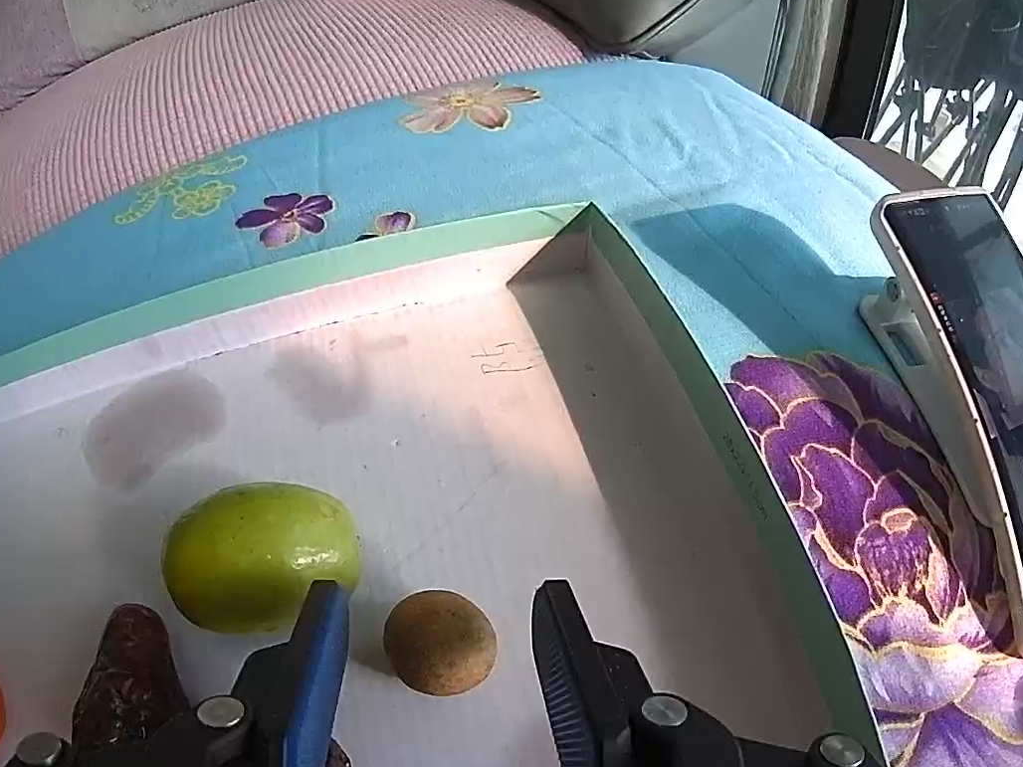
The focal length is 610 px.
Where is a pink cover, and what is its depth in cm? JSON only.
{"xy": [351, 38], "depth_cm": 40.3}
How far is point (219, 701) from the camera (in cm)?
7.9
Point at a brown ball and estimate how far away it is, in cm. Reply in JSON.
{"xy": [440, 644], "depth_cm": 13.2}
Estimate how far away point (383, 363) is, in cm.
20.8
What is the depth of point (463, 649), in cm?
13.2
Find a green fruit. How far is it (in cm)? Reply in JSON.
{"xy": [241, 558], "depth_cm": 13.4}
